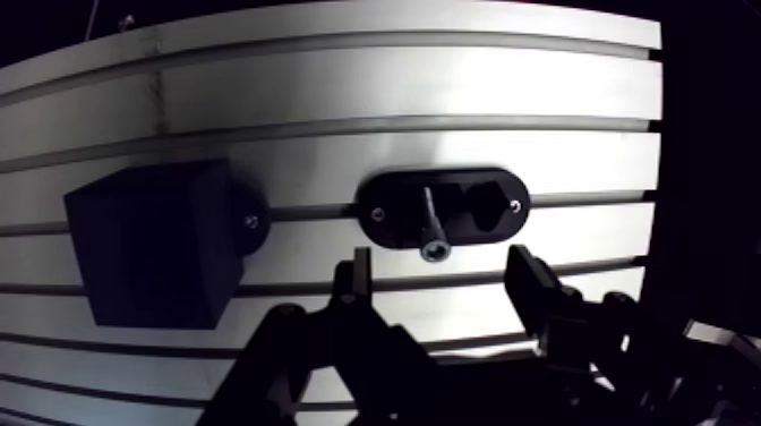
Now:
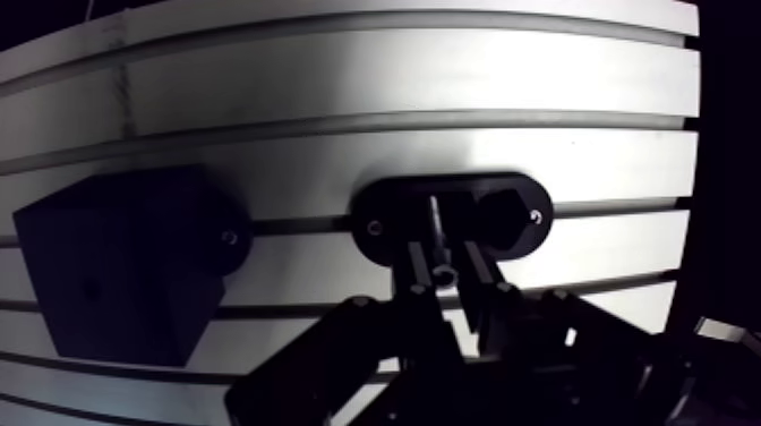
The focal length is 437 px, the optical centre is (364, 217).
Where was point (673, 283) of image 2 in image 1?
[642, 269]
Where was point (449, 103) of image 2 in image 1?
[439, 109]
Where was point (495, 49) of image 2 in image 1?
[479, 63]
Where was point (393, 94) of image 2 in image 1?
[393, 101]
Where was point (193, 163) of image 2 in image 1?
[220, 158]
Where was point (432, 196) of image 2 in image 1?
[426, 187]
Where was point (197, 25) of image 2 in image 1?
[226, 39]
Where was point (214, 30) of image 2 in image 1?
[240, 43]
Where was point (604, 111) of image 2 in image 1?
[574, 115]
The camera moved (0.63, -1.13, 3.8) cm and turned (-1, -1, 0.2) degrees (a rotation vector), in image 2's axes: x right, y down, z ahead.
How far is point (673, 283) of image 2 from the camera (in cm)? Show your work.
Same point in image 1: (642, 269)
Lens distortion: too large to triangulate
Depth by eye ≈ 23.7 cm
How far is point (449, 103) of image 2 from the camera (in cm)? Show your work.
Same point in image 1: (439, 109)
Lens distortion: small
With the camera's turn undone = (439, 109) rotated by (1, 1, -0.2) degrees = (447, 100)
Shift in y = 100 − 103 = -3 px, too small to triangulate
Depth by eye ≈ 20.3 cm
